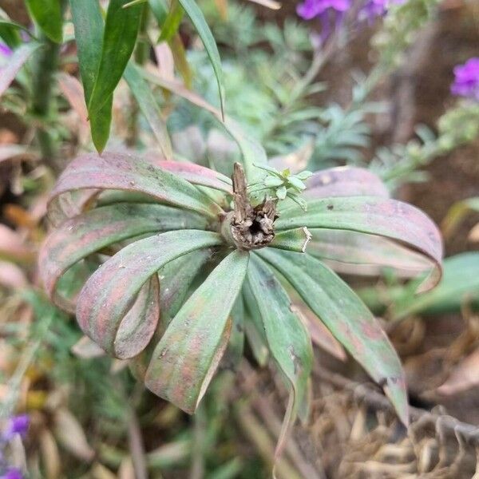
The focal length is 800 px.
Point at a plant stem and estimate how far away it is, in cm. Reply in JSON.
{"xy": [45, 96], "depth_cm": 34.3}
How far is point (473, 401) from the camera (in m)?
0.455
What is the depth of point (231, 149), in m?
0.349
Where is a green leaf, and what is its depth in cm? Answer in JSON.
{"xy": [283, 338], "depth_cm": 28.6}
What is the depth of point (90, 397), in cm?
45.2
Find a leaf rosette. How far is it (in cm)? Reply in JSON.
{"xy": [227, 267], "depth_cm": 27.1}
